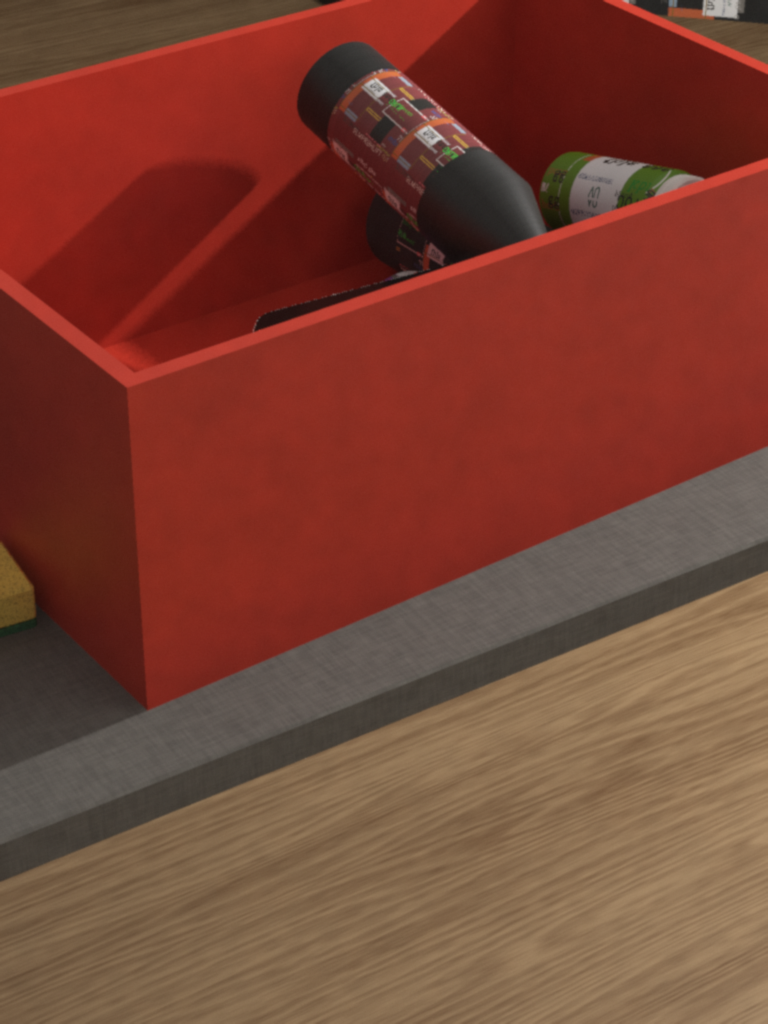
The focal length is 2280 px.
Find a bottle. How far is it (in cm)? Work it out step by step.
Pixel: (416, 154)
Opposite edges: (383, 198), (456, 120)
Span in pixels = sqrt((456 - 383)^2 + (198 - 120)^2) = 107 px
Real span: about 7.5 cm
Depth = focal length * real span / span in pixels = 2280 * 7.5 / 107 = 159.8 cm
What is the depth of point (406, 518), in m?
1.41
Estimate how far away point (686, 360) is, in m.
1.50
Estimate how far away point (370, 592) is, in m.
1.42
